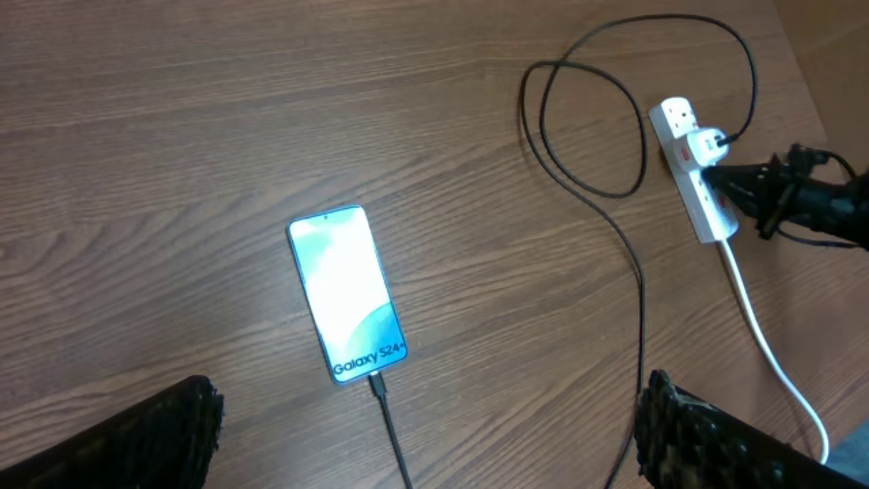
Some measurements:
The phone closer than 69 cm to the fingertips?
Yes.

